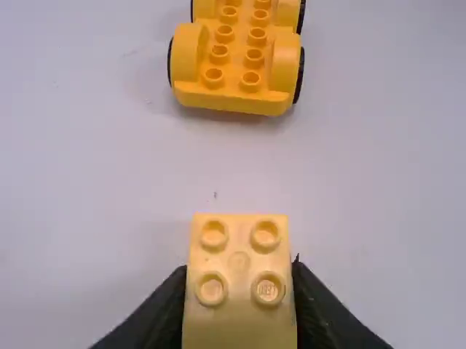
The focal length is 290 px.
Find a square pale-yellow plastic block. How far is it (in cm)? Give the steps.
Pixel: (240, 299)
Opposite edges: (186, 281), (292, 281)
Span in pixels = 292 − 186 = 106 px
Real span ≈ 3.1 cm
Distance = focal length × real span / span in pixels = 290 × 3.1 / 106 = 8.5 cm
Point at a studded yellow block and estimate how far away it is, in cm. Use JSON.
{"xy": [237, 59], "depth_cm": 12.9}
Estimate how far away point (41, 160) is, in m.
0.12
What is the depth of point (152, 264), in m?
0.10
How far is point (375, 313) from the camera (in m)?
0.10
